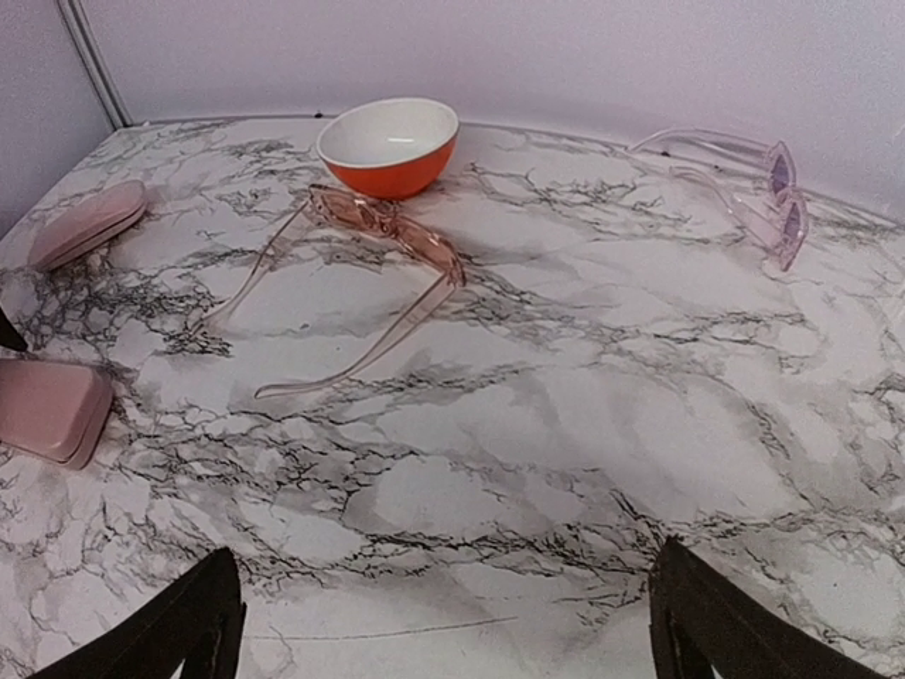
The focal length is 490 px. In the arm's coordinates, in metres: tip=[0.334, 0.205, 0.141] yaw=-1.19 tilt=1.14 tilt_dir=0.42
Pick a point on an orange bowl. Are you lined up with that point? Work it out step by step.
Orange bowl: at (388, 147)
Spot straight below the gripper: (471, 631)
Offset right in the picture ≈ -0.054 m
Offset up in the picture ≈ 0.369 m
Picture right, in the arm's axes = (cos(yaw), sin(yaw)) = (cos(-1.19), sin(-1.19)) = (0.372, -0.928)
Picture up, in the arm's axes = (-sin(yaw), cos(yaw)) = (0.928, 0.372)
Move = offset right * picture right + offset up * picture up = -0.054 * (0.372, -0.928) + 0.369 * (0.928, 0.372) = (0.322, 0.187) m
Goal = tip + move = (0.334, 0.205) + (0.322, 0.187) = (0.656, 0.392) m
Length of the move = sqrt(0.322^2 + 0.187^2) = 0.372 m
Lined up (within 0.02 m)? 0.372 >= 0.02, so no
